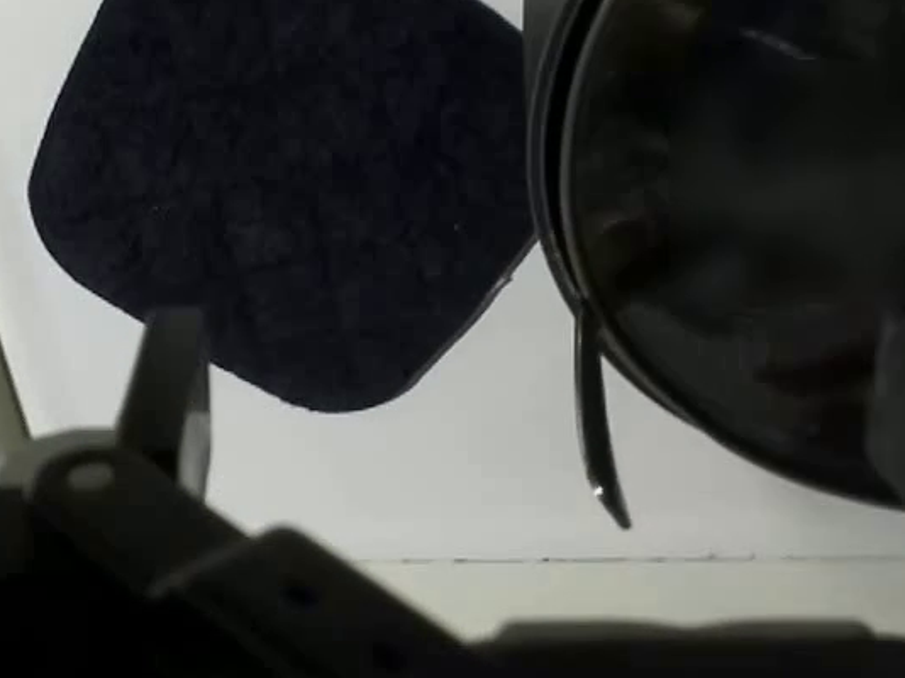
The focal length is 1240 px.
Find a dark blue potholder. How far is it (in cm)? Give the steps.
Location: (305, 126)
Edges: (101, 7), (491, 301)
Apparent span = sqrt((491 - 101)**2 + (301 - 7)**2) = 488 px
True span ~ 16.1 cm
Distance = focal length * true span / apparent span = 1240 * 16.1 / 488 = 40.9 cm
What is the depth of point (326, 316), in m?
0.432
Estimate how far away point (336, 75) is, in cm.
38.5
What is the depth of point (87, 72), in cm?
39.5
